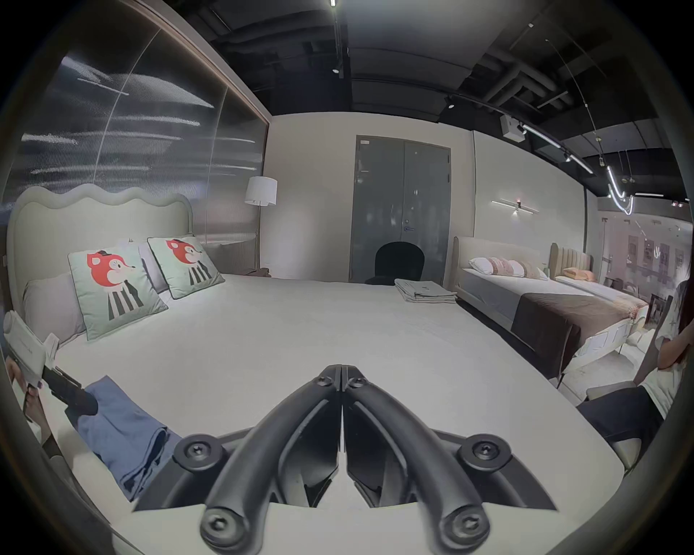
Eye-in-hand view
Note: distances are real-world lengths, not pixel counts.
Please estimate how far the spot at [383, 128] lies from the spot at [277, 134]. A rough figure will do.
approx. 1.6 m
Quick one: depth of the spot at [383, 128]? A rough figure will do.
approx. 2.5 m
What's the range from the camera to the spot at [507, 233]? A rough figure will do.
approx. 2.7 m
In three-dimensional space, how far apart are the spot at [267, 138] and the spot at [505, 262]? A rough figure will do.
approx. 4.0 m
